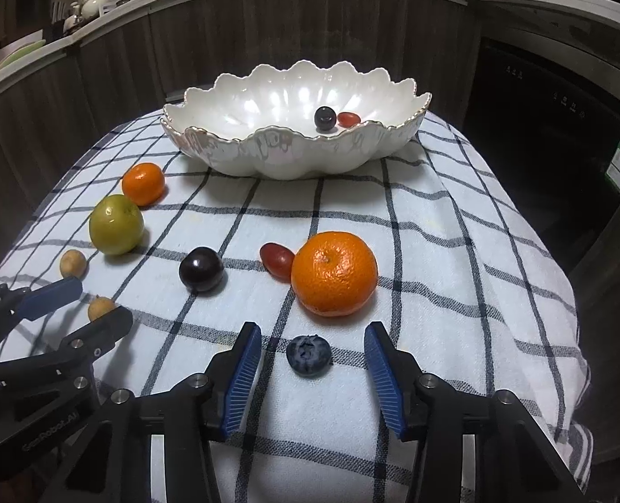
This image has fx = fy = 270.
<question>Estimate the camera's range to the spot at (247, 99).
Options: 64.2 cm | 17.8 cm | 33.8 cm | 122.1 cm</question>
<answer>33.8 cm</answer>
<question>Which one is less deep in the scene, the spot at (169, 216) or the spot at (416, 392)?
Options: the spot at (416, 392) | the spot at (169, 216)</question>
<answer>the spot at (416, 392)</answer>
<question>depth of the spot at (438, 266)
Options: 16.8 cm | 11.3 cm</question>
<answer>16.8 cm</answer>
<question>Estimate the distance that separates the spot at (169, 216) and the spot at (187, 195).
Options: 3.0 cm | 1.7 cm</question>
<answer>3.0 cm</answer>
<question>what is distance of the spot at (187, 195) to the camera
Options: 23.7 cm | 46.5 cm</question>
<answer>23.7 cm</answer>
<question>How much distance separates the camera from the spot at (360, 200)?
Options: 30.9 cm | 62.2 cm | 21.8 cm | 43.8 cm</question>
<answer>21.8 cm</answer>
